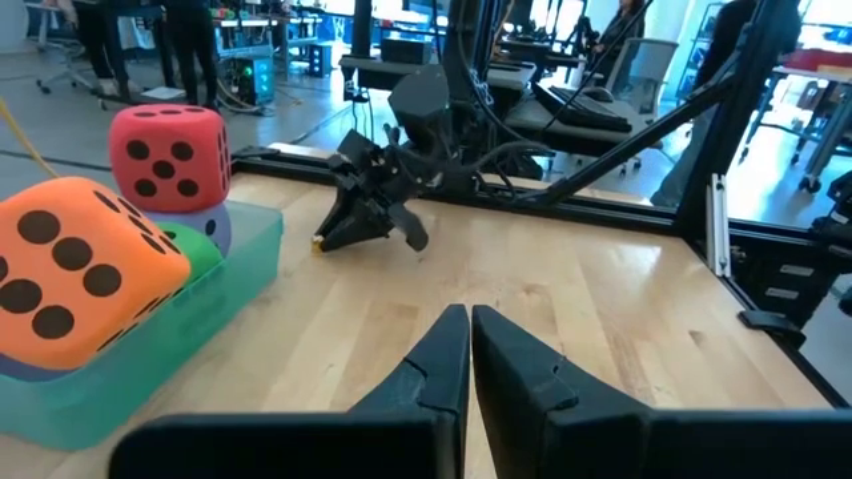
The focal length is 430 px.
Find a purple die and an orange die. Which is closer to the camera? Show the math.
Purple die: at (208, 220), depth ≈ 40.6 cm
Orange die: at (93, 265), depth ≈ 22.7 cm
Compare the depths: 22.7 < 40.6
Closer to the camera: orange die
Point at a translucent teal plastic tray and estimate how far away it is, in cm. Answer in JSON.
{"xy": [63, 413], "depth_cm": 24.3}
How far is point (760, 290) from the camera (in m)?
0.700
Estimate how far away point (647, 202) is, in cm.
74.7
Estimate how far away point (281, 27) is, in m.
4.570
